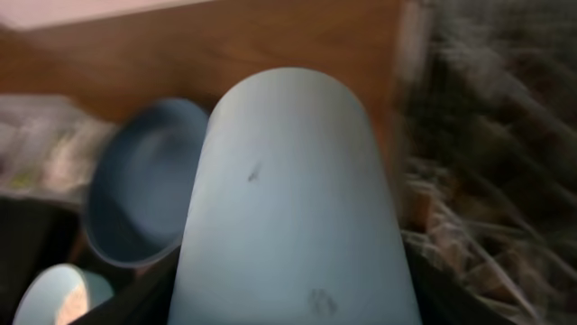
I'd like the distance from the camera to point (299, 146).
8.3 cm
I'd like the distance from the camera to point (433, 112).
27.5 cm
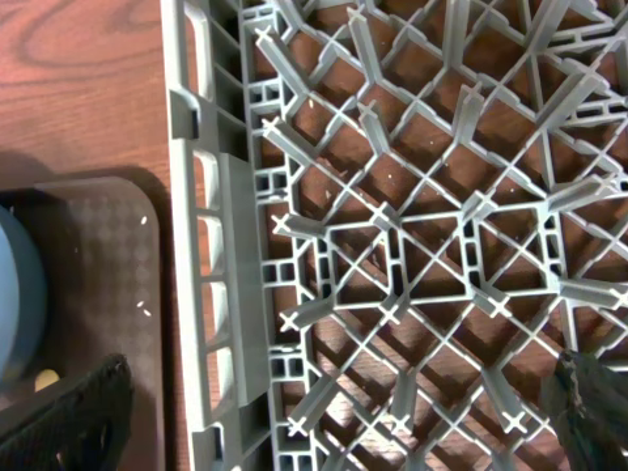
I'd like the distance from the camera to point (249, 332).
28.5 cm
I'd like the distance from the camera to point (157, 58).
36.3 cm
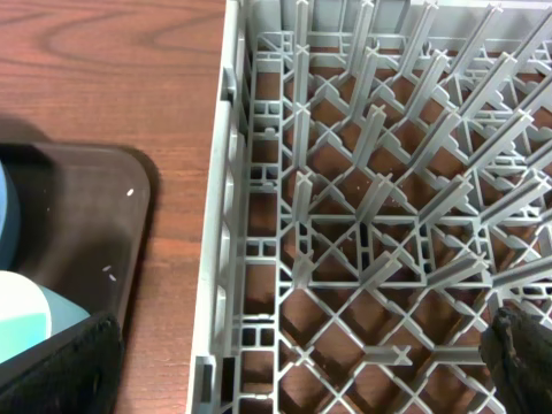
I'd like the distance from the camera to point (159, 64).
39.1 cm
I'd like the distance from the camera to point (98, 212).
32.9 cm
